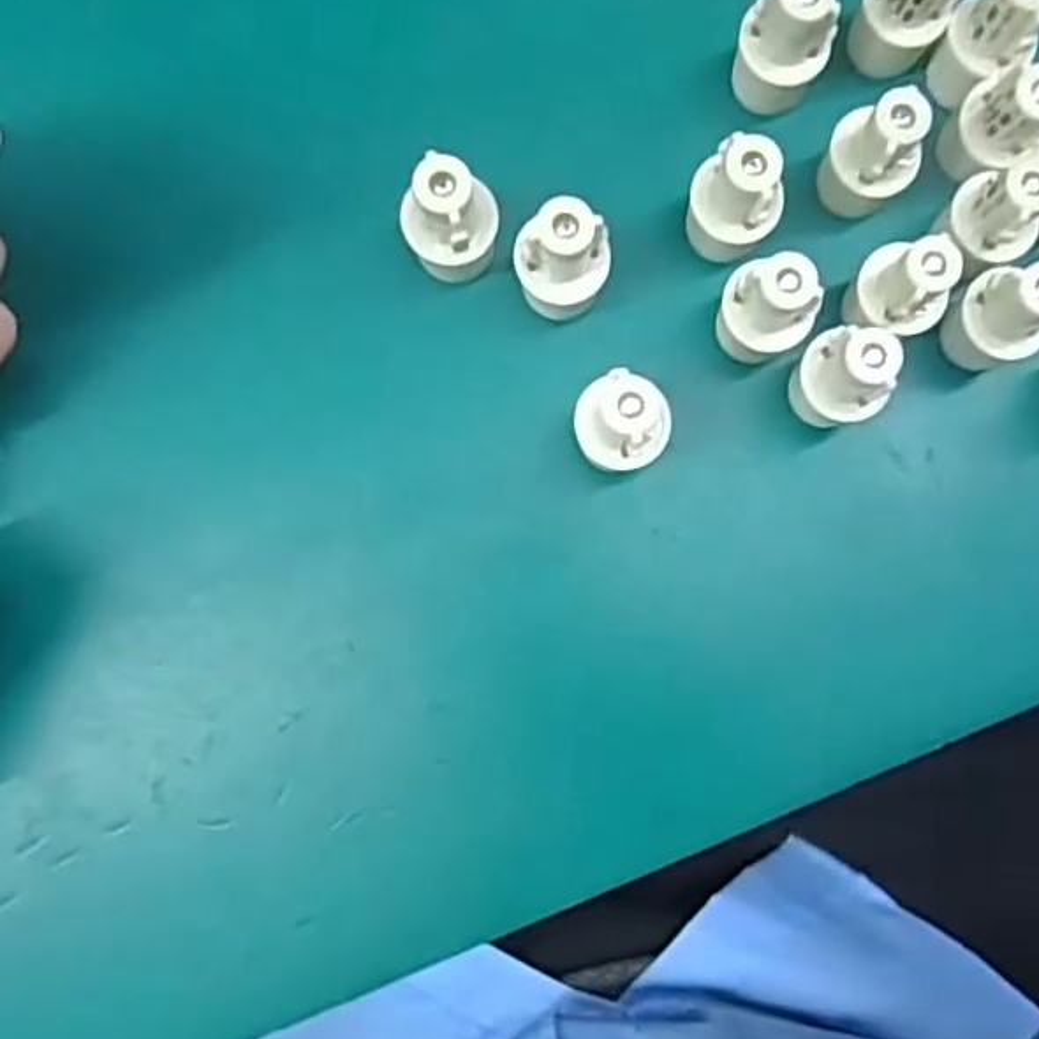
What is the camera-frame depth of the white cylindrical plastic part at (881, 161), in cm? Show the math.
Edge pixels: (816, 194), (932, 113)
Physical size parallel to the image plane ≈ 3.7 cm
Apparent size = √((932 - 816)² + (194 - 113)²) = 141 px
Focal length ≈ 1020 px
Distance = focal length · physical size / apparent size = 1020 · 3.7 / 141 = 26.8 cm
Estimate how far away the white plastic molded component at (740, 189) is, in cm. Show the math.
Edge pixels: (735, 132), (735, 261)
Physical size parallel to the image plane ≈ 3.3 cm
Apparent size = 261 - 132 = 129 px
Distance = focal length · physical size / apparent size = 1020 · 3.3 / 129 = 26.1 cm
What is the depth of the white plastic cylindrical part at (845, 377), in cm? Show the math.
Edge pixels: (789, 377), (898, 377)
Physical size parallel to the image plane ≈ 2.8 cm
Apparent size = 898 - 789 = 109 px
Distance = focal length · physical size / apparent size = 1020 · 2.8 / 109 = 26.2 cm
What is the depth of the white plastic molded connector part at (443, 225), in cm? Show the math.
Edge pixels: (448, 153), (448, 284)
Physical size parallel to the image plane ≈ 3.3 cm
Apparent size = 284 - 153 = 131 px
Distance = focal length · physical size / apparent size = 1020 · 3.3 / 131 = 25.7 cm
